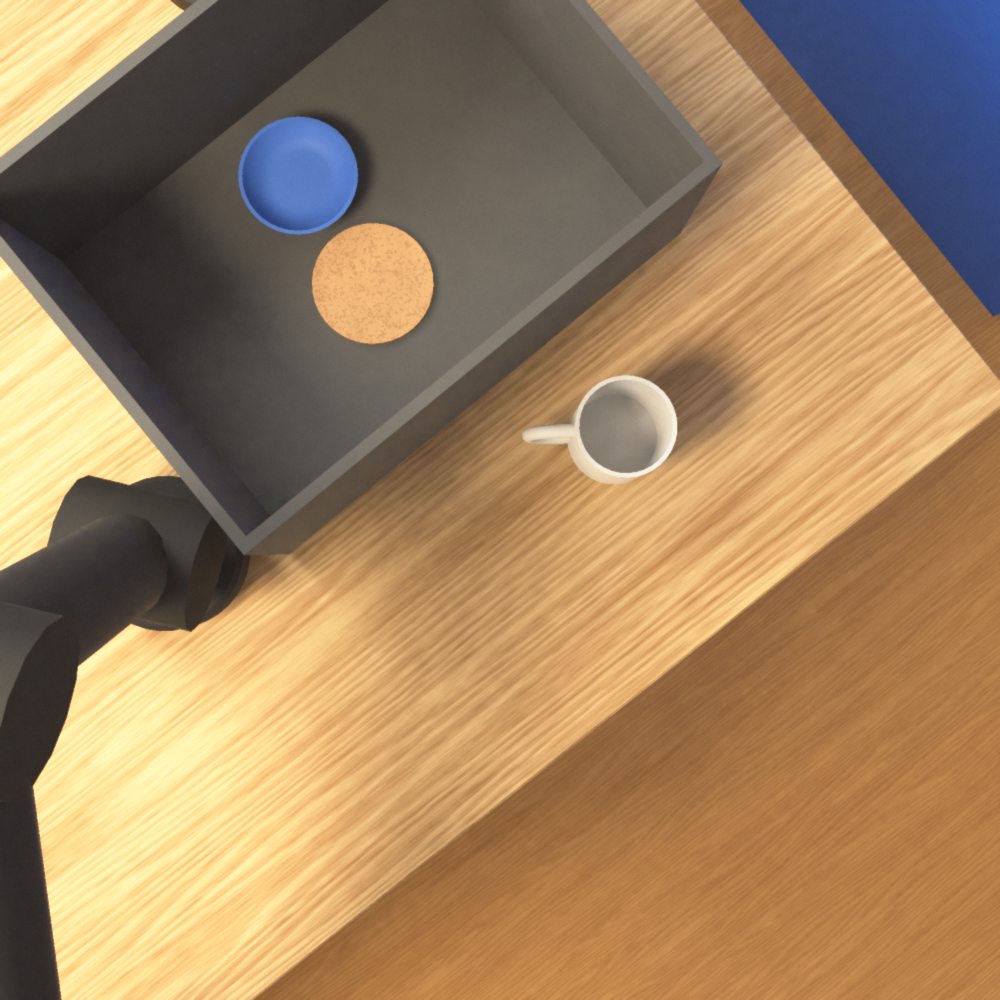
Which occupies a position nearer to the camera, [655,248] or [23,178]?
[23,178]

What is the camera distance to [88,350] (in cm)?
76.0

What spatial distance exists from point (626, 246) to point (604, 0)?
28.4cm

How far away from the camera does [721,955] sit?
156.5cm

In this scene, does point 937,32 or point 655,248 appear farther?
point 937,32

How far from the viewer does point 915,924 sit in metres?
1.57

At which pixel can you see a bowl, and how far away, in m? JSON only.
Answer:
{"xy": [298, 175], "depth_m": 0.931}

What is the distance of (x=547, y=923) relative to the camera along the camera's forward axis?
1565 millimetres

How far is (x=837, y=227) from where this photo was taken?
941 millimetres

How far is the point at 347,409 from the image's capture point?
0.93 m

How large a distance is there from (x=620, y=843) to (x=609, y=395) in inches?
33.09

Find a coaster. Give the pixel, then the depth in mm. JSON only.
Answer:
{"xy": [372, 283], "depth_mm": 928}

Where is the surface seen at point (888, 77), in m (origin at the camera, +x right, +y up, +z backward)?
(0.471, 0.513, -1.435)

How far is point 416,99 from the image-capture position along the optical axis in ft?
3.08

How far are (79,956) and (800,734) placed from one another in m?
0.99

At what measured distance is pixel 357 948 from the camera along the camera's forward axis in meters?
1.56

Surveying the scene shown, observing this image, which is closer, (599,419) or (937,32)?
(599,419)

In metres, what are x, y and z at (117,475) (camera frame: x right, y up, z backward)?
(-0.300, 0.019, -0.926)

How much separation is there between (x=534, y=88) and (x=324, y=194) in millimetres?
187
